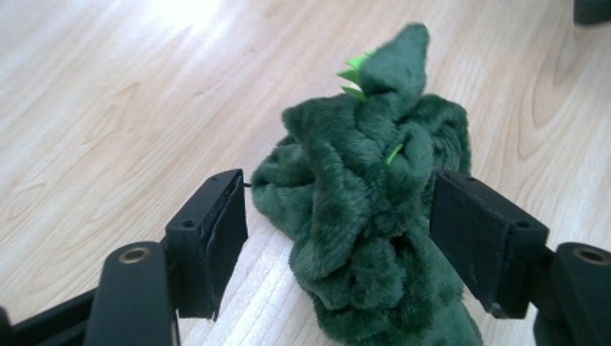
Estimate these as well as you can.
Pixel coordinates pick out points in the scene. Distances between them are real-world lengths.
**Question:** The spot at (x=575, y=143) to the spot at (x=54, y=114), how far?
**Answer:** 37.9 cm

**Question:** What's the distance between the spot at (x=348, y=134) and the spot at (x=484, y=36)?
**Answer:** 19.0 cm

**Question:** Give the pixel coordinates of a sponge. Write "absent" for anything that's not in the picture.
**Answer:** absent

